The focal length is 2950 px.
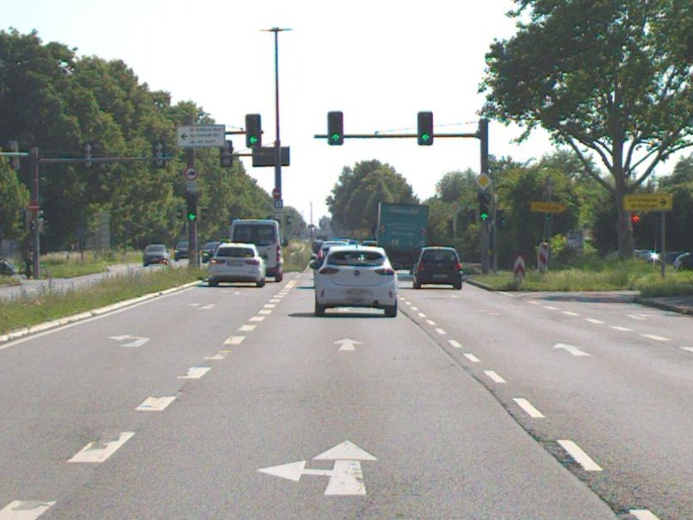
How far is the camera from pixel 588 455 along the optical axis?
21125 millimetres

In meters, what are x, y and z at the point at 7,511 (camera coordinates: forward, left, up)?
(16.76, 1.93, -1.42)

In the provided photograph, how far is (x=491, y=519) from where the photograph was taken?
16551 mm

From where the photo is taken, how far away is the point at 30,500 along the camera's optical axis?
57.2 feet

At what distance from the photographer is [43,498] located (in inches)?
688

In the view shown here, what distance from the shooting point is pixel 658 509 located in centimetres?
1711

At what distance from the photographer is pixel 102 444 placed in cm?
2162

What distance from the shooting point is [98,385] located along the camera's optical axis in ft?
94.9

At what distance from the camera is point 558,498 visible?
17782 millimetres

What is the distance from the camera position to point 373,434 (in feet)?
74.9
